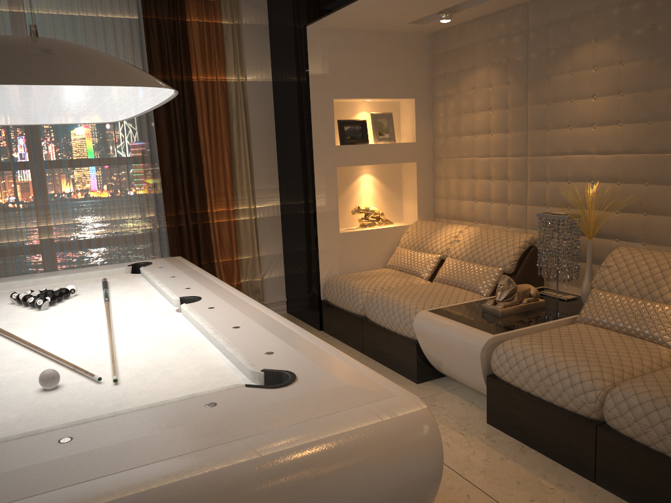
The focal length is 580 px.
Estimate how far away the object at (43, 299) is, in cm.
276.6
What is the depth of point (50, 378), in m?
1.66
